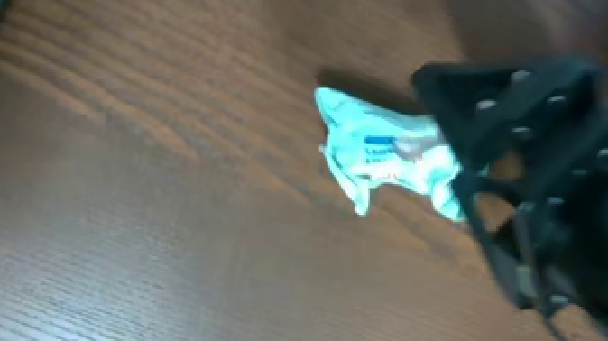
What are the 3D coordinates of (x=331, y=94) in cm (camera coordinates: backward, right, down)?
(-35.9, 1.7, -4.6)

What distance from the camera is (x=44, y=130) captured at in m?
0.358

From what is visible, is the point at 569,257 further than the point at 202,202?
No

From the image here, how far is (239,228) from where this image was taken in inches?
14.68

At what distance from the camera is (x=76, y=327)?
1.175 ft

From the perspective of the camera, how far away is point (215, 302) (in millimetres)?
370

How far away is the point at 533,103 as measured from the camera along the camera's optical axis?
8.78 inches

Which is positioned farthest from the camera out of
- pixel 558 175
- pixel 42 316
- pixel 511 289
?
pixel 42 316

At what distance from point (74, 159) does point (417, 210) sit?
0.705 ft

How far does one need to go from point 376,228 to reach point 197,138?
128mm

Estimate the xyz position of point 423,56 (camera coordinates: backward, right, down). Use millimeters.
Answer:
(-393, 82, -78)

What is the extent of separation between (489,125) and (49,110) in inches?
10.17

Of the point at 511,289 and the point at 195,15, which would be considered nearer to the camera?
the point at 511,289

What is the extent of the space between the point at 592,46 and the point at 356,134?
0.208 meters

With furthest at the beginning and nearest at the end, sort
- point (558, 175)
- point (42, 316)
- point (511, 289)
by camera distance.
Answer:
point (42, 316)
point (511, 289)
point (558, 175)

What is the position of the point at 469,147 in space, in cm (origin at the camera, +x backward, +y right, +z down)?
(-22.5, 6.6, -0.9)

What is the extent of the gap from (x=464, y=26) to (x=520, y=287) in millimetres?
206

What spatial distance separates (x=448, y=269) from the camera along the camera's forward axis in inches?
15.46

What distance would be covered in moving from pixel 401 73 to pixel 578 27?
0.143m

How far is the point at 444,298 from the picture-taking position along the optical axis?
392mm

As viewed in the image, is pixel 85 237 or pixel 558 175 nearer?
pixel 558 175

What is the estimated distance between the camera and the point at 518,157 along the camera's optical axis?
0.236m

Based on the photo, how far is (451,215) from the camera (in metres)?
0.380
